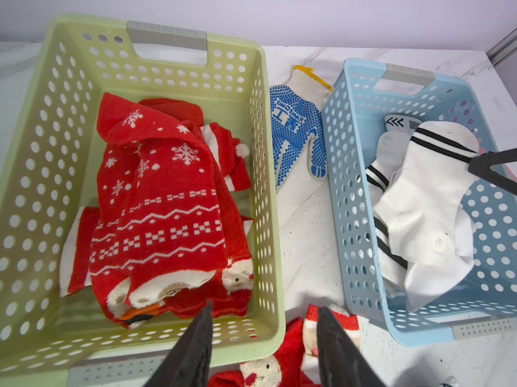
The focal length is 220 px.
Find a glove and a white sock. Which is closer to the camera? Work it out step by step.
Glove: pixel (298, 99), depth ≈ 34.1 cm
White sock: pixel (416, 207), depth ≈ 25.2 cm
Depths: 25.2 < 34.1
Closer: white sock
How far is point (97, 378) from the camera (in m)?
0.141
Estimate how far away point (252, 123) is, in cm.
29.3
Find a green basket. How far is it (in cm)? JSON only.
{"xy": [27, 332], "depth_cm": 17.8}
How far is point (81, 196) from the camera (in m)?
0.244
